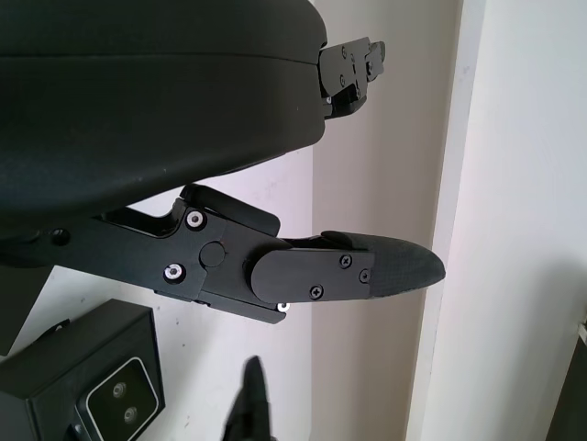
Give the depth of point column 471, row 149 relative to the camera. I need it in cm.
47.8 cm

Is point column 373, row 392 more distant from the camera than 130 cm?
No

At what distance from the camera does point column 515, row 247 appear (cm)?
51.5 cm

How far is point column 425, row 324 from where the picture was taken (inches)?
21.6 in

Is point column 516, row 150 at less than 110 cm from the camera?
Yes

